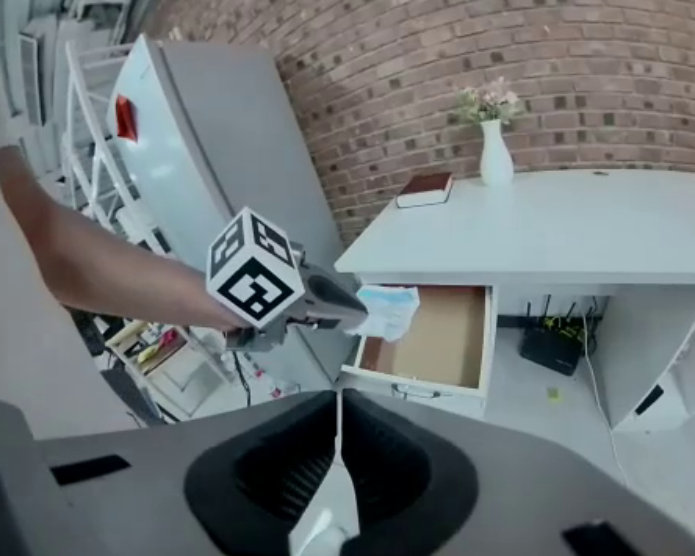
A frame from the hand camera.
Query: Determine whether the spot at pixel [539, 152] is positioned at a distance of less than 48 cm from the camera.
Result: no
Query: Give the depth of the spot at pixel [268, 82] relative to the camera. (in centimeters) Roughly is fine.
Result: 78 cm
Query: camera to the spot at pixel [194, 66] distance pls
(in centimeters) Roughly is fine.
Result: 51 cm
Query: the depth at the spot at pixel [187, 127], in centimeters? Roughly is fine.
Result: 53 cm
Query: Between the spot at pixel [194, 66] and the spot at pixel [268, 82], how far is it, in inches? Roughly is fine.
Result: 14 in
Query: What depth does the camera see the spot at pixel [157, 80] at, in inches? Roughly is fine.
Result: 17 in
